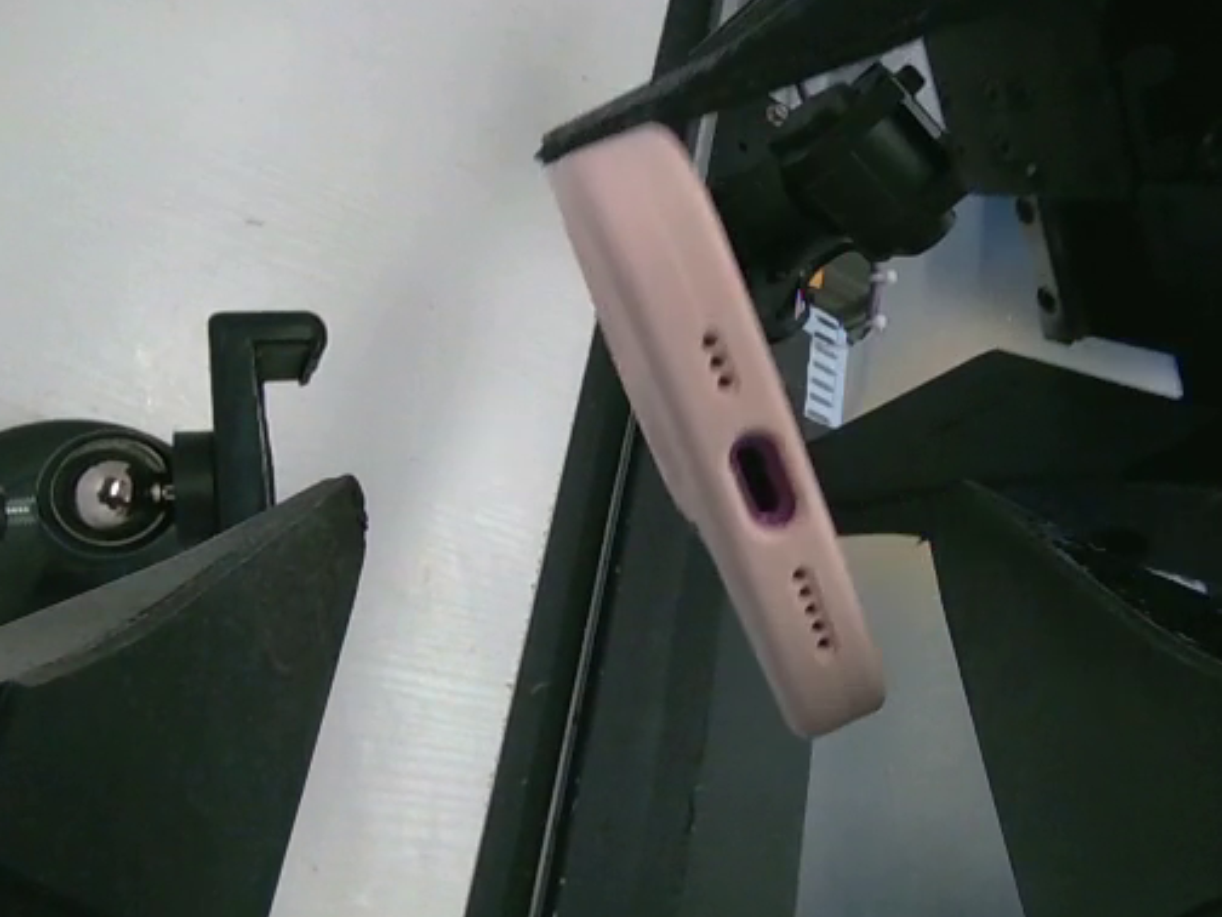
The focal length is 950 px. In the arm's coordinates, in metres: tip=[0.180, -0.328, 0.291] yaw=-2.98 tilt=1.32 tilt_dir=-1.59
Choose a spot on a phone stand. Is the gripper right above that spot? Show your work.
Phone stand: pixel (105, 498)
Where the gripper would land: (256, 655)
Gap right in the picture ≈ -0.069 m
Gap up in the picture ≈ 0.012 m
Picture right, in the arm's axes = (cos(yaw), sin(yaw)) = (cos(-2.98), sin(-2.98)) = (-0.987, -0.161)
Picture up, in the arm's axes = (-sin(yaw), cos(yaw)) = (0.161, -0.987)
Move = gap right × picture right + gap up × picture up = -0.069 × (-0.987, -0.161) + 0.012 × (0.161, -0.987) = (0.070, -0.001) m
Target = tip + move = (0.180, -0.328) + (0.070, -0.001) = (0.250, -0.329) m
Length of the move = √(0.070² + (-0.001)²) = 0.070 m
Lined up (within 0.02 m)? 0.070 ≥ 0.02, so no
